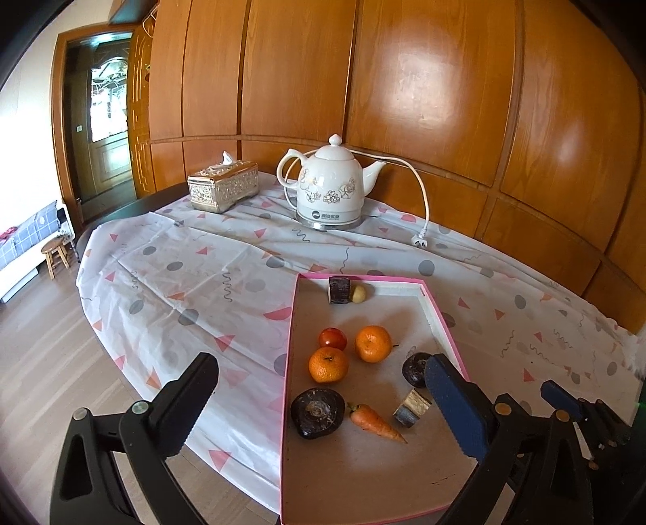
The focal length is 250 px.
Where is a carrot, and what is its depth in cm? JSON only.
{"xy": [362, 414], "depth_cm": 19.5}
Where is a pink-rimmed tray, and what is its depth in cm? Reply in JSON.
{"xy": [348, 476], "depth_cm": 16.4}
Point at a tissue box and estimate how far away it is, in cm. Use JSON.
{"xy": [216, 188], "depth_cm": 52.4}
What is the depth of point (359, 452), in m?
0.183
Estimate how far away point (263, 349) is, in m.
0.270
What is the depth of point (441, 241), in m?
0.520
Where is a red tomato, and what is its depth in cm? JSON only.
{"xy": [330, 336], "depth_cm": 26.4}
